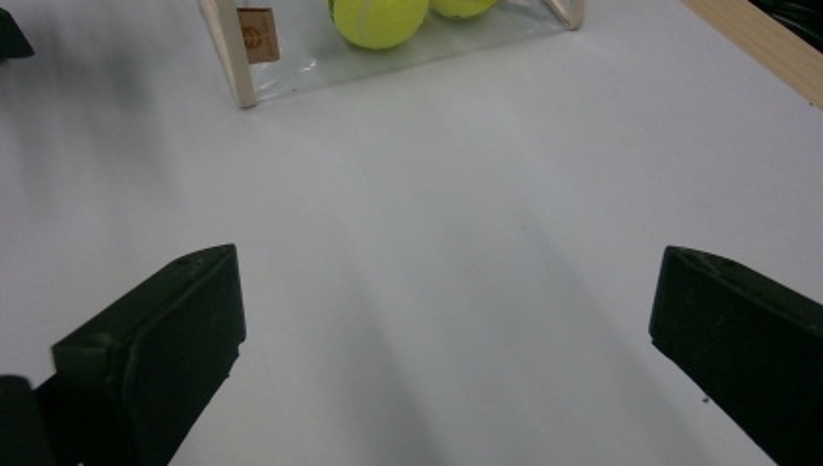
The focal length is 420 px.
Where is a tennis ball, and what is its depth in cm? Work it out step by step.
Position in the image: (379, 24)
Endpoints: (336, 25), (420, 25)
Size in pixels = 420 - 336 = 84 px
Actual size: about 5.3 cm
Distance from the camera = focal length * actual size / size in pixels = 420 * 5.3 / 84 = 26.5 cm
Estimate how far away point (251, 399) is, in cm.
17.4
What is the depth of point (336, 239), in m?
0.21
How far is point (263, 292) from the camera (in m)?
0.20
